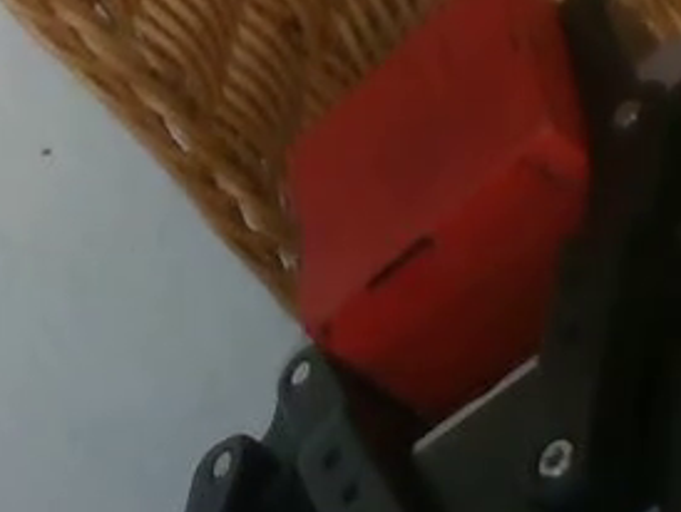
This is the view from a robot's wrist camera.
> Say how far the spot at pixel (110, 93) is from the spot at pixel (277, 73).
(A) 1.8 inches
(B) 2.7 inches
A
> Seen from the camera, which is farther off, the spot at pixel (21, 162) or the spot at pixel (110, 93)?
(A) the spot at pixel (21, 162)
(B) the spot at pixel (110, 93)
A
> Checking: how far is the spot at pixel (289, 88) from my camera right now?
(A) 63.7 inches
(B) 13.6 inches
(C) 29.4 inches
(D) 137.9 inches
B
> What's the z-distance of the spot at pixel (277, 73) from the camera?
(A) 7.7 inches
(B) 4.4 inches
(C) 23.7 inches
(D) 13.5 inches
D
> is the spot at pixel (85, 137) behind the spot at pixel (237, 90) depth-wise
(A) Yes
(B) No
A
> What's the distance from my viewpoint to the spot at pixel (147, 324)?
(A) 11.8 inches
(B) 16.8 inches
B
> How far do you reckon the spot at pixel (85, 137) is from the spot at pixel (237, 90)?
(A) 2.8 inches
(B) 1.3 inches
A
